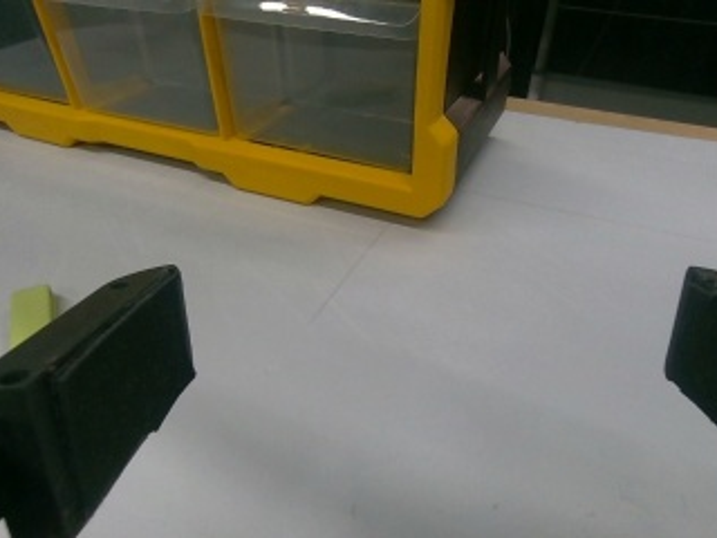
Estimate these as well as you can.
<question>Depth check: which is nearer the camera, pixel (151, 310) or pixel (462, 52)?</question>
<answer>pixel (151, 310)</answer>
<question>What depth does the camera see pixel (563, 258) at?</question>
<answer>9.1 in</answer>
<question>Give me the range from the camera to pixel (140, 50).</question>
<answer>10.9 in</answer>
